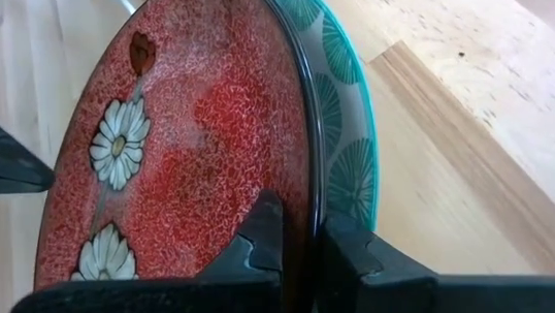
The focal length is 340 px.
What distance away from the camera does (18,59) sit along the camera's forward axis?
29.9 cm

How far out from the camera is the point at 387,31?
0.153 m

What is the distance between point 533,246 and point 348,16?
0.123 meters

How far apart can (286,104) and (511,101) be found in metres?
0.087

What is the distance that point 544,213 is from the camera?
113 millimetres

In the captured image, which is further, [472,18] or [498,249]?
[472,18]

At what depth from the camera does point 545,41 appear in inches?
4.91

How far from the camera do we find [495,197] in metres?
0.120

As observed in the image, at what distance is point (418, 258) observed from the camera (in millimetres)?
125

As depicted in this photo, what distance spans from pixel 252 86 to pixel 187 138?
0.045 meters

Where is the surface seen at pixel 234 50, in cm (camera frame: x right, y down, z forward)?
(-1.8, -4.3, 13.6)

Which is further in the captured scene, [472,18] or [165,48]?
[165,48]

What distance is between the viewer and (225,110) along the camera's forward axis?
0.138 metres

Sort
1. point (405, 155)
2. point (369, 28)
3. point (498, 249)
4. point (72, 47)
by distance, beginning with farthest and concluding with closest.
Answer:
point (72, 47)
point (369, 28)
point (405, 155)
point (498, 249)

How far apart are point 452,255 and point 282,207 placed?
0.070 metres

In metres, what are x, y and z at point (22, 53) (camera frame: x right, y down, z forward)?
(-0.232, -0.094, 0.299)

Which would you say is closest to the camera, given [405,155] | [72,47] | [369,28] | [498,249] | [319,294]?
[319,294]

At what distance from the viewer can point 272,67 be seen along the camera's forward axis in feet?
0.382

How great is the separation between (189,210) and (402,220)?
0.086 metres

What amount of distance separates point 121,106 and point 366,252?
6.52 inches

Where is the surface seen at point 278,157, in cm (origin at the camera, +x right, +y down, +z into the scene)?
(0.0, 0.0, 11.0)

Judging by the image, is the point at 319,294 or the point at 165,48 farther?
the point at 165,48

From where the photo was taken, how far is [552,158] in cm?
11.5
